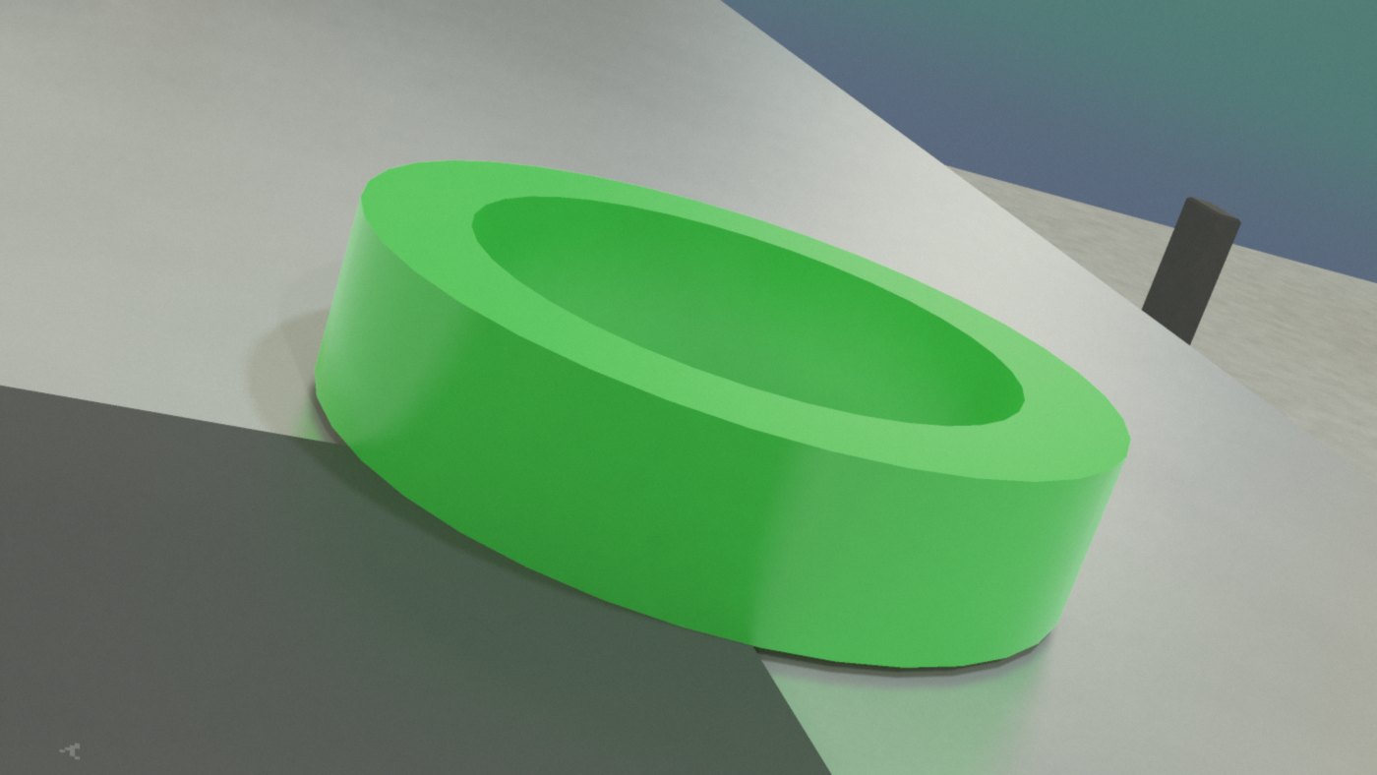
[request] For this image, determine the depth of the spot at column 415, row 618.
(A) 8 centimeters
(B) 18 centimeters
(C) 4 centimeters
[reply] B
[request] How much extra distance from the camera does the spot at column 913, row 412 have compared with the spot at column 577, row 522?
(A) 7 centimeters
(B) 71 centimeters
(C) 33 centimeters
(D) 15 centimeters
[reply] A
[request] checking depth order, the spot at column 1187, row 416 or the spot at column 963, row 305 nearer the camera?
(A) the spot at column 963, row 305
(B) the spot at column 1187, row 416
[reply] A
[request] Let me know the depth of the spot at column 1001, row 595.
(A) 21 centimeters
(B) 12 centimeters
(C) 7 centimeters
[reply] A
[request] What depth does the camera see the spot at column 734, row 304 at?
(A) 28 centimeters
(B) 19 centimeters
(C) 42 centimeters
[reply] A
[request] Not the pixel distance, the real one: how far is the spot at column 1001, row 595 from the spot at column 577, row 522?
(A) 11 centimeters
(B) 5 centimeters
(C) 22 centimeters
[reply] B
